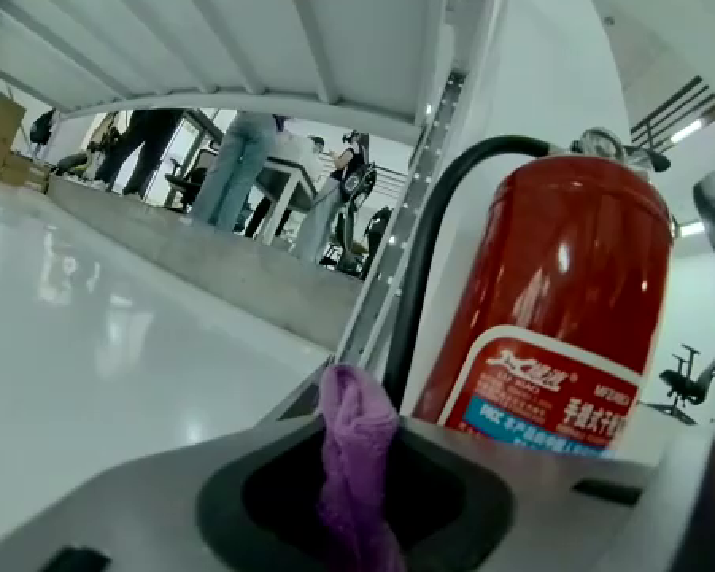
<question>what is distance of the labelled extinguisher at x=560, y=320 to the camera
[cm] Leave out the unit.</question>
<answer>8.2</answer>
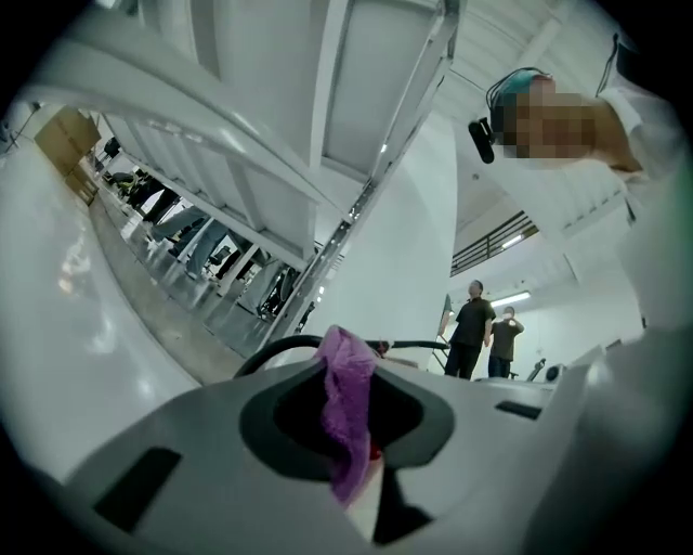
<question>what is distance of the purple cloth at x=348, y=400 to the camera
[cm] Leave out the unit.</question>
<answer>8.7</answer>
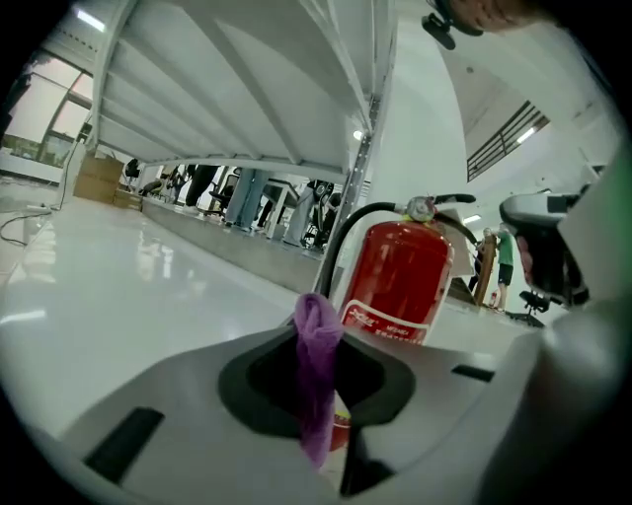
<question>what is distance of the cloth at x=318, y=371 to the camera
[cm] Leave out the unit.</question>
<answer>8.3</answer>
